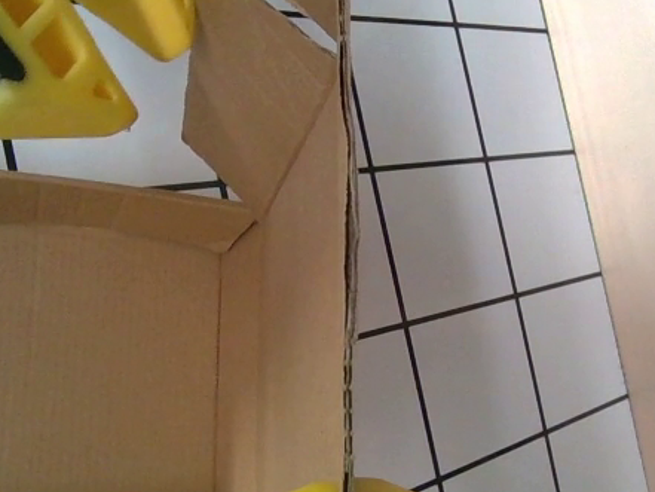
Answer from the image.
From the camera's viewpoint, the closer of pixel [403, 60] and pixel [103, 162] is pixel [103, 162].
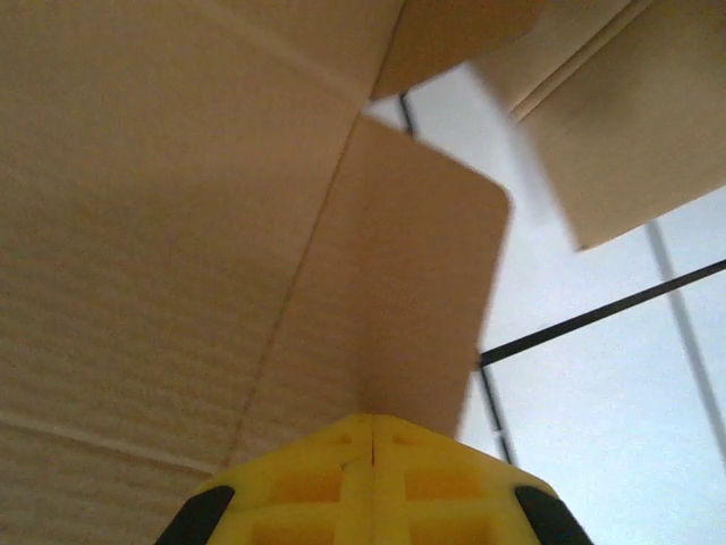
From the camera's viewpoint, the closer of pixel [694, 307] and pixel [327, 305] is pixel [327, 305].
